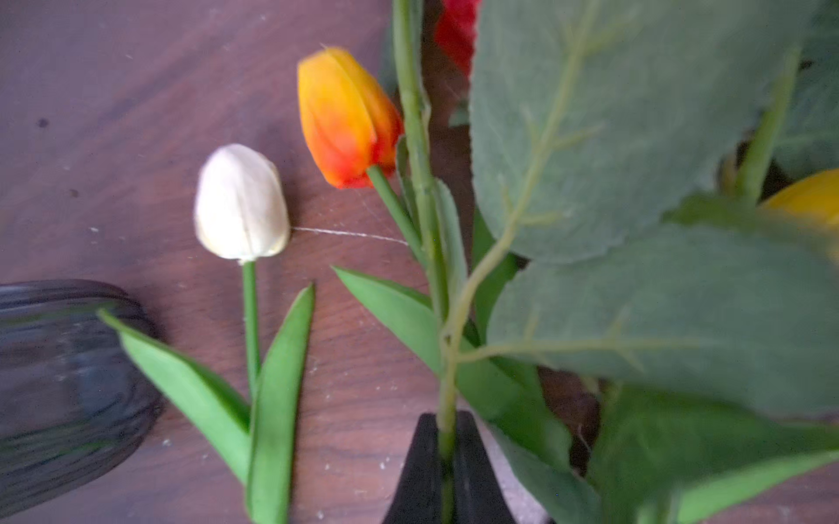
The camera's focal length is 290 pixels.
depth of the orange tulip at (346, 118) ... 0.10 m.
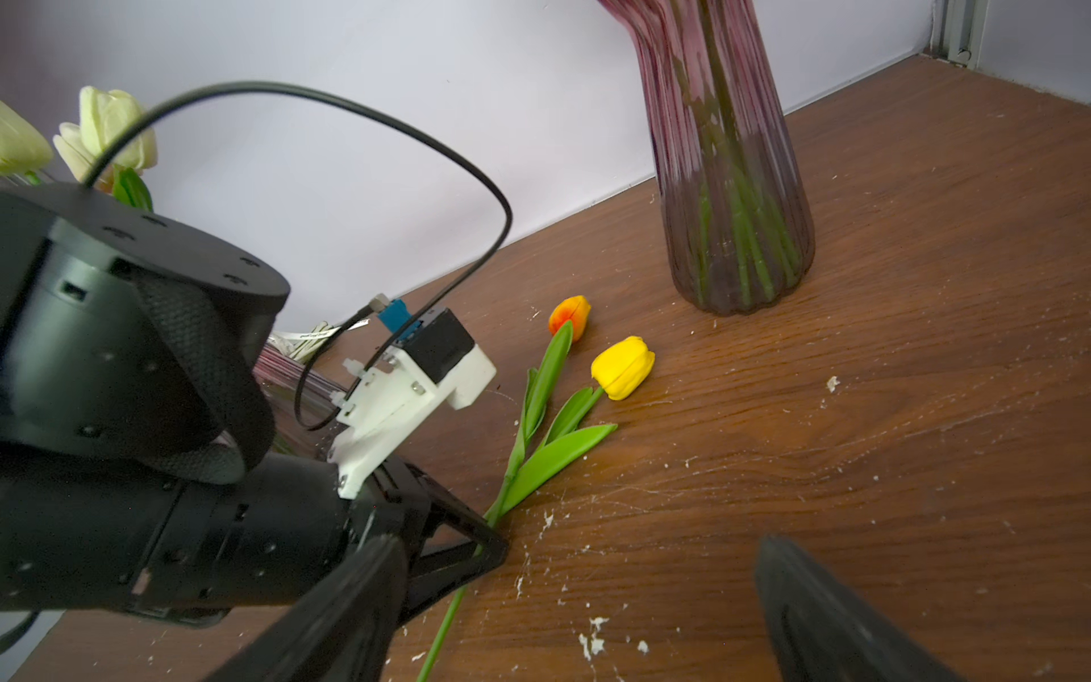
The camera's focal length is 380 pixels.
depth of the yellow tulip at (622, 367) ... 0.27 m.
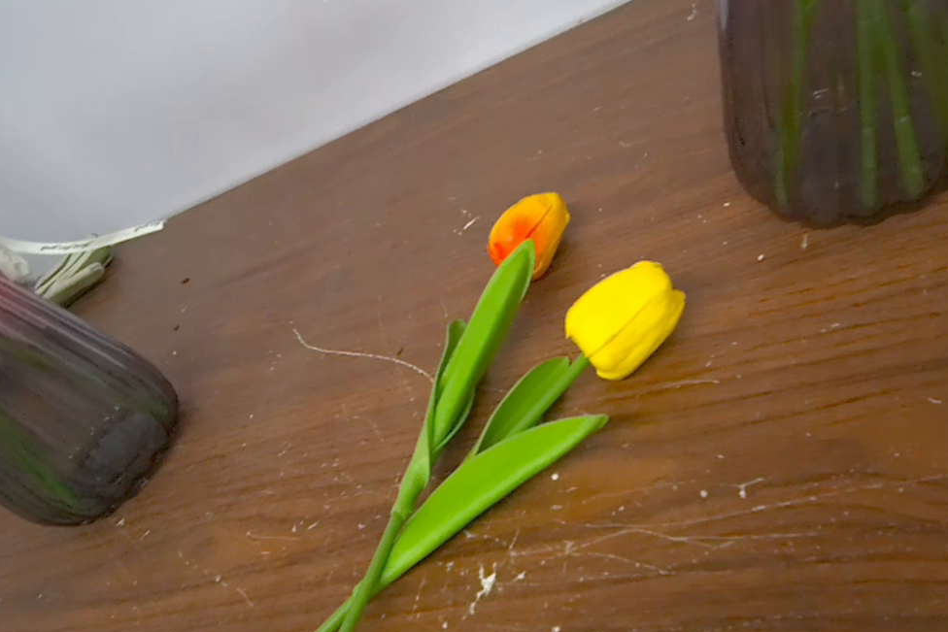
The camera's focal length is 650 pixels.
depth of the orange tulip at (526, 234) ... 0.32 m.
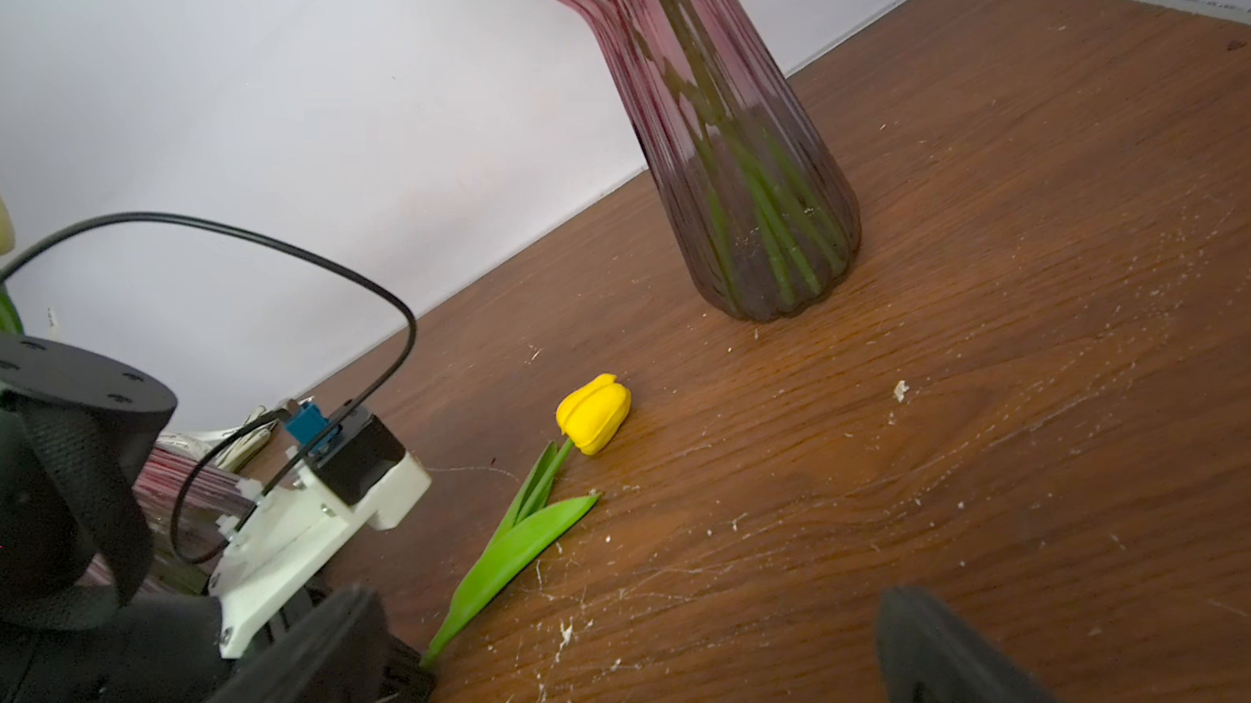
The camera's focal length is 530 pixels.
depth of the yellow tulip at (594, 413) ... 0.32 m.
